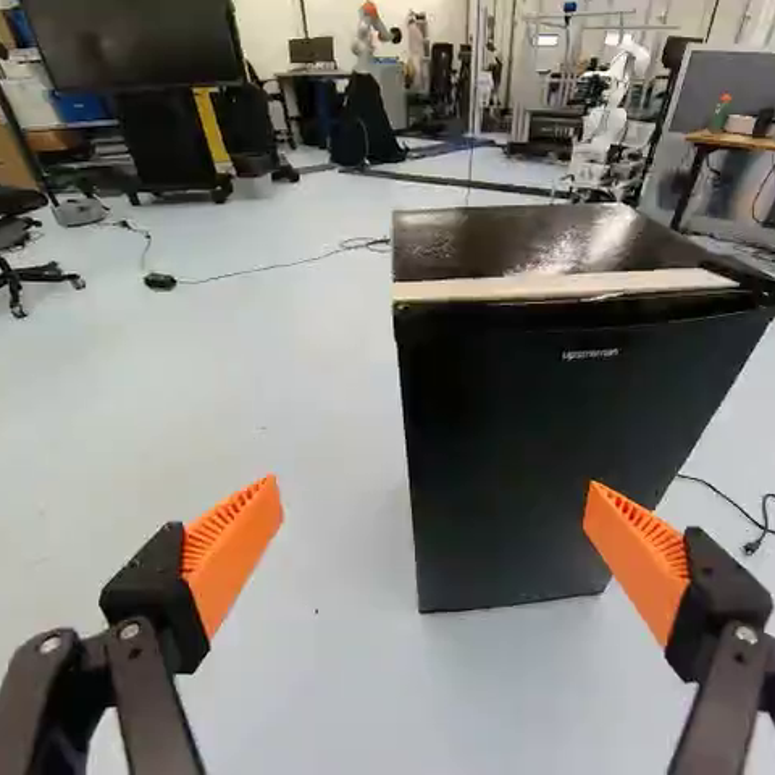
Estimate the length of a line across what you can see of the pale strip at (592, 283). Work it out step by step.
Physical size ≈ 42.2 cm
Edges: (392, 294), (721, 276)
Size in the image = √((721 - 392)² + (294 - 276)²) = 329 px
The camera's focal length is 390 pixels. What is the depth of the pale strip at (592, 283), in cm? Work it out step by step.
Depth = focal length × physical size / size in the image = 390 × 42.2 / 329 = 50.0 cm
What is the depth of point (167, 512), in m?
1.106
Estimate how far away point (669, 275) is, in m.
0.497
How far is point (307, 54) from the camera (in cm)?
489.9
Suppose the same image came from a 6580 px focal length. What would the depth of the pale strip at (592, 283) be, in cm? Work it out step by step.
Depth = focal length × physical size / size in the image = 6580 × 42.2 / 329 = 844.0 cm
